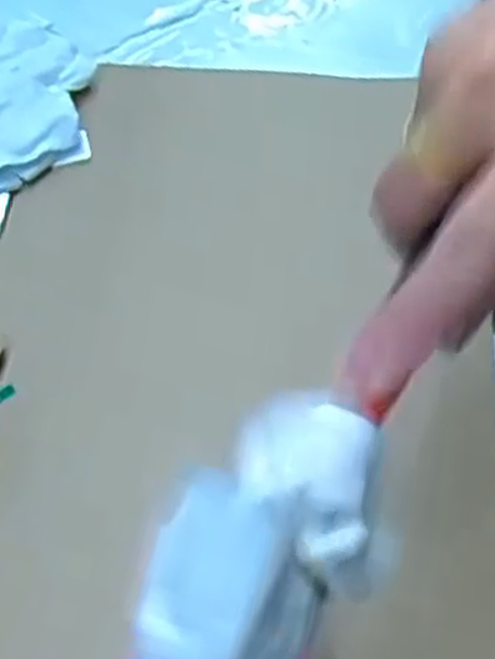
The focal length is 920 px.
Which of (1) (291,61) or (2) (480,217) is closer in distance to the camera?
(2) (480,217)

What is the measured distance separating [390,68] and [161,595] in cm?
36.4

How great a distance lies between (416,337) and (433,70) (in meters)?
0.078

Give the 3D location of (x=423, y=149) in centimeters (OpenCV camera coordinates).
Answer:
(5.0, -5.1, 25.4)

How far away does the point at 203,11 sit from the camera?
0.525 m

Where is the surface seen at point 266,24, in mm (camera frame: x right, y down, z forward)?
(11, -176, 524)

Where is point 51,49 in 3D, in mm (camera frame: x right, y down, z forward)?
(-103, -149, 488)

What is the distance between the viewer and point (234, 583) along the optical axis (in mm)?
192

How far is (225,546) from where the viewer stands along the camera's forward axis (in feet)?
0.630

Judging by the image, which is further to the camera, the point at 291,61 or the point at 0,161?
the point at 291,61

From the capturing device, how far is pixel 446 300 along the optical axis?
0.241m

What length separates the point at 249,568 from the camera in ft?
0.628

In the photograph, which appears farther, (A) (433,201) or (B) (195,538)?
(A) (433,201)

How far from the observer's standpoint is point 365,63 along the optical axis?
0.494 metres

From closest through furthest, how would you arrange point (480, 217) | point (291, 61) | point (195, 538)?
point (195, 538) → point (480, 217) → point (291, 61)

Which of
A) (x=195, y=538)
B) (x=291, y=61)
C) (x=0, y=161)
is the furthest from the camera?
(x=291, y=61)

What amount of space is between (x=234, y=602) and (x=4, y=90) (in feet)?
1.096

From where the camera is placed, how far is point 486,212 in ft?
0.767

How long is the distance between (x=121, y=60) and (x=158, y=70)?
21mm

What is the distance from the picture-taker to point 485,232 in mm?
235

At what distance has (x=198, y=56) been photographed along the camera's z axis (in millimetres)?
501

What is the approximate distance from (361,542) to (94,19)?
38.7 centimetres

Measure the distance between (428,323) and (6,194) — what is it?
10.38 inches
